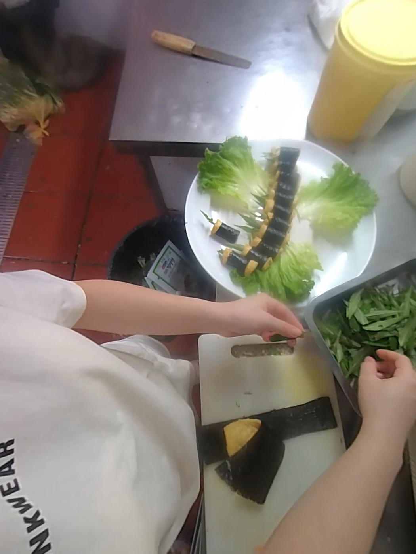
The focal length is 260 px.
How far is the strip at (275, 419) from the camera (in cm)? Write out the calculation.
Endpoints: (198, 448), (332, 408)
Actual size ≈ 21.6 cm
Size in pixels = √((332 - 198)² + (448 - 408)²) = 140 px
Depth = focal length · actual size / size in pixels = 260 · 21.6 / 140 = 40.1 cm
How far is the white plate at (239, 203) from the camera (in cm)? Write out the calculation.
Endpoints: (184, 221), (376, 221)
Actual size ≈ 35.9 cm
Size in pixels = 376 - 184 = 192 px
Depth = focal length · actual size / size in pixels = 260 · 35.9 / 192 = 48.6 cm
